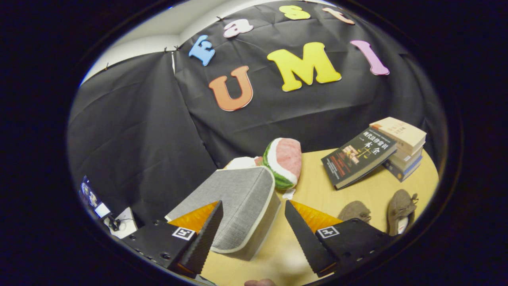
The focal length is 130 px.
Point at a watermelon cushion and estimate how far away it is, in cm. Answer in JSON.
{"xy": [283, 161], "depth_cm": 43.8}
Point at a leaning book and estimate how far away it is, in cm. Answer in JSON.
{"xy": [357, 157], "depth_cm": 34.2}
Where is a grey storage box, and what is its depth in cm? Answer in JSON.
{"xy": [238, 206], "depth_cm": 21.9}
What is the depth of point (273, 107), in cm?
72.4
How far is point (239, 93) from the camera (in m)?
0.772
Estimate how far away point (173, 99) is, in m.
0.829
